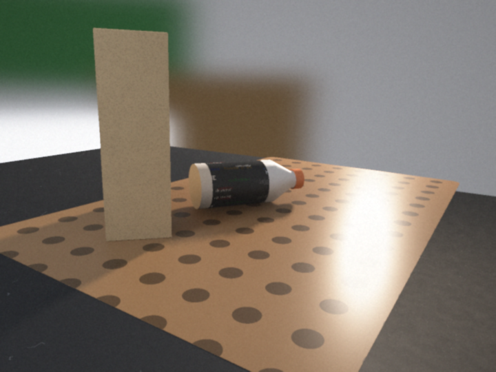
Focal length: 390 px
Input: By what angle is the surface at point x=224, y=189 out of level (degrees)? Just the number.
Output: 87
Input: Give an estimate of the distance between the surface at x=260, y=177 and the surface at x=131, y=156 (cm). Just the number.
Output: 19.4
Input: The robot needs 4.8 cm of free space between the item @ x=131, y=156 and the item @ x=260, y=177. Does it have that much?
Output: no
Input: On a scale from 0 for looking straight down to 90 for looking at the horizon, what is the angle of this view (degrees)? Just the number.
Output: 76
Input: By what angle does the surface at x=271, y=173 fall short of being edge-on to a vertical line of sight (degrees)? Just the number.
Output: 35
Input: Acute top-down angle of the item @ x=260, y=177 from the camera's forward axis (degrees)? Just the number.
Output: 66
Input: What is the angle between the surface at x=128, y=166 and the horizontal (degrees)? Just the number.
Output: 90
